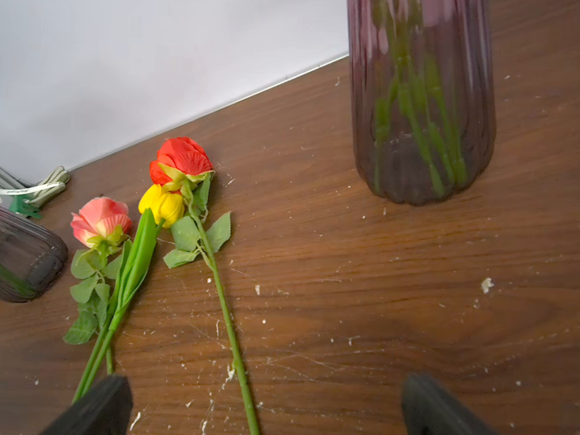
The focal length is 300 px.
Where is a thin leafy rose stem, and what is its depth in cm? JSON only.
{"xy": [206, 242], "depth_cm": 32.3}
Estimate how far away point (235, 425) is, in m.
0.208
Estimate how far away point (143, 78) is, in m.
0.539
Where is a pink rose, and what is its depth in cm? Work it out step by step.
Location: (103, 215)
Opposite edges: (92, 199), (107, 238)
Apparent size = sqrt((107 - 92)^2 + (238 - 199)^2) = 42 px
Physical size ≈ 5.3 cm
Depth = focal length * physical size / apparent size = 300 * 5.3 / 42 = 37.9 cm
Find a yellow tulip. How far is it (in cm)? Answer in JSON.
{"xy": [165, 204], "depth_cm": 37.0}
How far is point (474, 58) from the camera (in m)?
0.176
